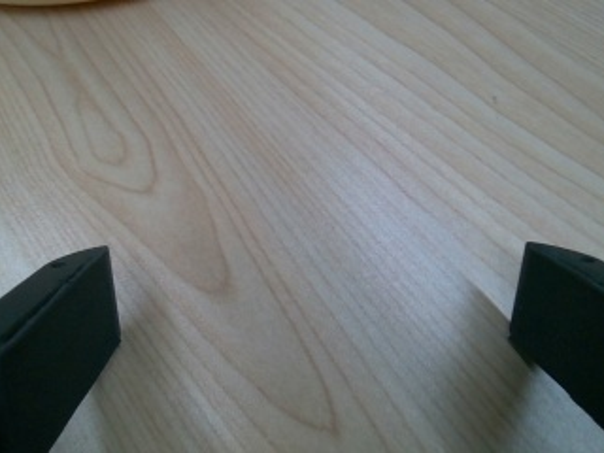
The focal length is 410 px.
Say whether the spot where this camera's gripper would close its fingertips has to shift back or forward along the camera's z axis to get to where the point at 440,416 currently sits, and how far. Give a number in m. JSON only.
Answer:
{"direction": "back", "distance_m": 0.021}

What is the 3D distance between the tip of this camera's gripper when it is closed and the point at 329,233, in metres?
0.009

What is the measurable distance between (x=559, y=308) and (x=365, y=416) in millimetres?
45

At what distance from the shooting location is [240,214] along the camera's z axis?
111 mm

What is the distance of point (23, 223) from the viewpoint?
10.6 cm

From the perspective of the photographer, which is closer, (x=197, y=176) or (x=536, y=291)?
(x=536, y=291)

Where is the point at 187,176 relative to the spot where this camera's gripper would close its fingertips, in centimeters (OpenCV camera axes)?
(-3.4, -2.3, 0.3)

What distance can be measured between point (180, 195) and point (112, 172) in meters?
0.022

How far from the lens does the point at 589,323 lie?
68 millimetres

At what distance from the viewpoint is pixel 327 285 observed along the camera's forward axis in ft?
0.340

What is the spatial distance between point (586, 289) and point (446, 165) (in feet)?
0.198

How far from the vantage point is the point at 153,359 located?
93 mm

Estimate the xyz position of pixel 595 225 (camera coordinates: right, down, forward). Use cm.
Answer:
(8.0, 0.0, 11.6)

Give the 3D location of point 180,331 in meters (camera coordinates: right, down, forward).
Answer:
(-0.029, 0.025, 0.096)

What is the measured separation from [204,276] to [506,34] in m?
0.135

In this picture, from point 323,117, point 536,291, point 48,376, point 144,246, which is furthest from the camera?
point 323,117

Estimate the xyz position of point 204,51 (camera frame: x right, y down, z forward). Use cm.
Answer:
(-3.3, -6.0, 13.8)

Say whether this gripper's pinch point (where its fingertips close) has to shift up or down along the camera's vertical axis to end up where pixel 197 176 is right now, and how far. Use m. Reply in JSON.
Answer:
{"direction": "up", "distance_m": 0.023}

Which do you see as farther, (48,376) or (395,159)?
(395,159)

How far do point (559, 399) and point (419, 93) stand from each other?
0.305ft

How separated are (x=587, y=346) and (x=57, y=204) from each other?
0.124 meters

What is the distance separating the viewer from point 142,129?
0.401 ft

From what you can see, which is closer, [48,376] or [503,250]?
[48,376]

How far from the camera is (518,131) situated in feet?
0.425

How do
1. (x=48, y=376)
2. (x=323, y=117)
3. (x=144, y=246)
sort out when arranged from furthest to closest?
(x=323, y=117) > (x=144, y=246) > (x=48, y=376)

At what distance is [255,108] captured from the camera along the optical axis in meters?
0.128

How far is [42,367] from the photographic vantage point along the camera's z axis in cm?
5.9
